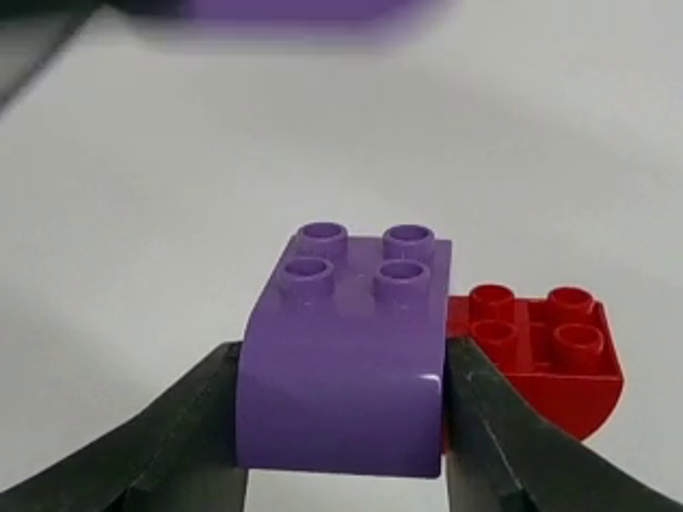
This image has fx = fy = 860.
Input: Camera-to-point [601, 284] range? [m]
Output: 0.425 m
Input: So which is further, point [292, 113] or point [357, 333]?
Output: point [292, 113]
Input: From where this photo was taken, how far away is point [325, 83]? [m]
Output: 0.560 m
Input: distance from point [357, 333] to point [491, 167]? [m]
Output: 0.366 m
